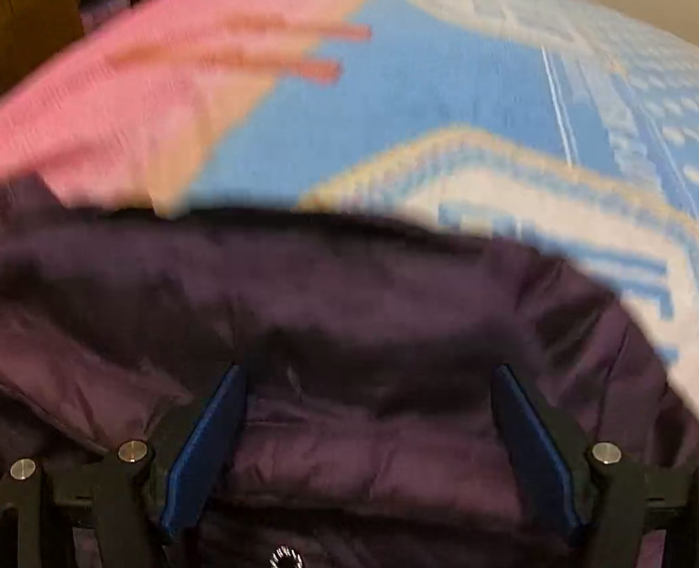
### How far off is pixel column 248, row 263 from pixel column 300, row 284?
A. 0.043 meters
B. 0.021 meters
B

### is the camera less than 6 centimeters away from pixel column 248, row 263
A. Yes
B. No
B

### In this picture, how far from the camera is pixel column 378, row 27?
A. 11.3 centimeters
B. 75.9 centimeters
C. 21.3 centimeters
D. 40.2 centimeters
D

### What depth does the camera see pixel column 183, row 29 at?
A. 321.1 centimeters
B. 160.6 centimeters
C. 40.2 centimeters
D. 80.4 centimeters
C

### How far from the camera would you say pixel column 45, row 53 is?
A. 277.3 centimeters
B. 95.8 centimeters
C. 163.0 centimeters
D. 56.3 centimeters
B

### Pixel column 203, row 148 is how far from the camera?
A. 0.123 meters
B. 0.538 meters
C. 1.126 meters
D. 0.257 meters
D

